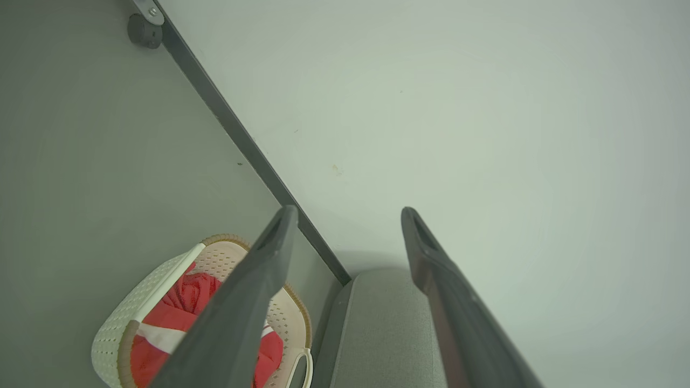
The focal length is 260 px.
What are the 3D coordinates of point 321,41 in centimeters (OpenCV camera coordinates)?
(-4.7, -31.8, 50.1)

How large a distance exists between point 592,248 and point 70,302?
100.6cm

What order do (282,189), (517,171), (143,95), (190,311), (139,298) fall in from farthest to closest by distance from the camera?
(282,189), (517,171), (143,95), (190,311), (139,298)

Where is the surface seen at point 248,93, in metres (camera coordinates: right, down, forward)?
(-0.223, -0.260, 0.599)

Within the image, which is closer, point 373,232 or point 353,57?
point 353,57

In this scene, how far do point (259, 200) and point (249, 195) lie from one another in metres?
0.033

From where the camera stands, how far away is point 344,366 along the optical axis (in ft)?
1.923

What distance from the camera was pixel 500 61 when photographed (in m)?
0.457

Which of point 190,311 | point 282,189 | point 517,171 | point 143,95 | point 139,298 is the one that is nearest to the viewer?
point 139,298

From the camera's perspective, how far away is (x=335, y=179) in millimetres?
681

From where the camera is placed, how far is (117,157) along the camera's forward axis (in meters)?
0.414

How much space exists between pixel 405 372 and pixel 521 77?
61.0 cm

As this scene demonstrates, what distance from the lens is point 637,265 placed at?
2.027 ft

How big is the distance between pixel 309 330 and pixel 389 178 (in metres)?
0.380

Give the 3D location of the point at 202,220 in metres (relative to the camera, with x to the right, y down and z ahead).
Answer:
(-0.289, 0.028, 0.527)

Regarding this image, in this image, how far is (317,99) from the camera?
0.569 m

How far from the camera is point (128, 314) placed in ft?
0.909

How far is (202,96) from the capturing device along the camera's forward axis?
1.938 feet

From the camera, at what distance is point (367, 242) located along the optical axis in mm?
779

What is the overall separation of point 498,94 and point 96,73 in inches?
27.67

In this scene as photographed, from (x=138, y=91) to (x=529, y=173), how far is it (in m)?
0.794

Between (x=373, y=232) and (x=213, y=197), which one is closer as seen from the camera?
(x=213, y=197)

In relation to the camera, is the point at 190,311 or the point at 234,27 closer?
the point at 190,311
